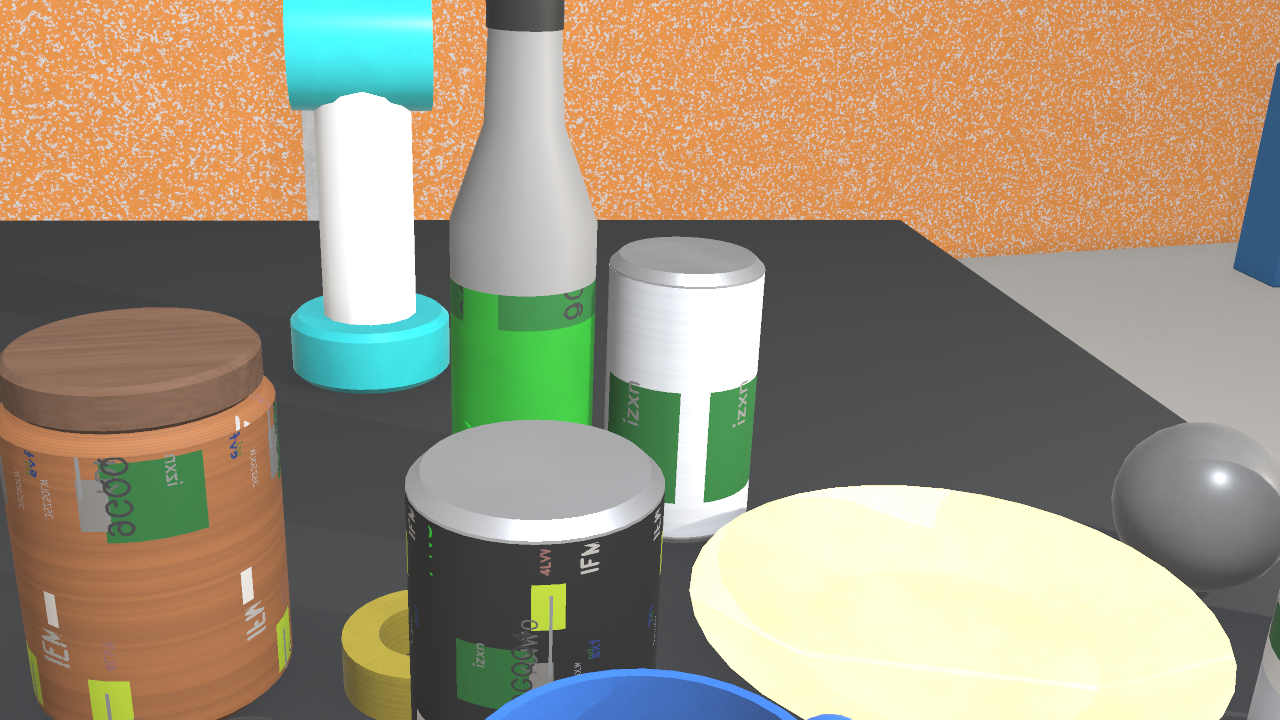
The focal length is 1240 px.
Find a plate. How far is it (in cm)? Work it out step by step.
Pixel: (953, 612)
Edge pixels: (692, 602), (1202, 602)
Span in pixels = 1202 - 692 = 510 px
True span ≈ 19.3 cm
Distance = focal length · true span / span in pixels = 1240 · 19.3 / 510 = 46.9 cm
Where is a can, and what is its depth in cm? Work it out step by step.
Pixel: (686, 371)
Edge pixels: (677, 542), (688, 237)
Span in pixels = √((688 - 677)² + (542 - 237)²) = 305 px
True span ≈ 13.2 cm
Distance = focal length · true span / span in pixels = 1240 · 13.2 / 305 = 53.7 cm
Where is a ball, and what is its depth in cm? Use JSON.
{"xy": [1201, 504], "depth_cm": 48.4}
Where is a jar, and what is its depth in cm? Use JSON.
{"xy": [145, 514], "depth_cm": 37.1}
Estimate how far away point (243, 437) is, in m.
0.386
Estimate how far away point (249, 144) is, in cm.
276.9
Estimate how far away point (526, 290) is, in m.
0.484
